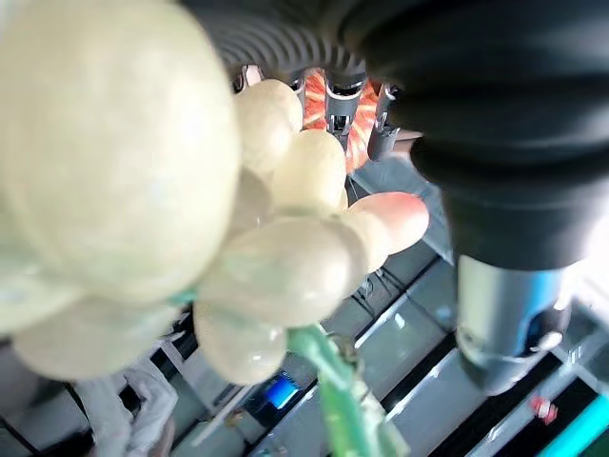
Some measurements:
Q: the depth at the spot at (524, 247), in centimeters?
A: 7.0 cm
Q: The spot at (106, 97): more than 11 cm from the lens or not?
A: No
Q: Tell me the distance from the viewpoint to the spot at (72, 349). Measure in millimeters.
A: 64 mm
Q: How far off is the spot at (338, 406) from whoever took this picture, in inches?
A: 3.8 in
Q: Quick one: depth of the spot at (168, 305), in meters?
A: 0.064 m
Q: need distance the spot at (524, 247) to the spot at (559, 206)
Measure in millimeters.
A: 12 mm
